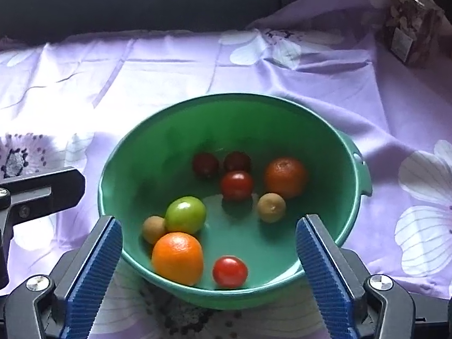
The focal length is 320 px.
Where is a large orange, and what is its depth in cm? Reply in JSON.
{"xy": [178, 258], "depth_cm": 22.8}
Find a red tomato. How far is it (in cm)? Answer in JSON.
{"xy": [230, 271], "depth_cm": 23.6}
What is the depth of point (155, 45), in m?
0.576
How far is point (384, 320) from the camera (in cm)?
6.0
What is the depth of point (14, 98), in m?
0.497
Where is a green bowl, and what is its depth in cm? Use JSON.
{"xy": [353, 191], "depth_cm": 21.7}
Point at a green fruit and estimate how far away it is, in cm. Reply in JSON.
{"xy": [185, 215], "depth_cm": 26.9}
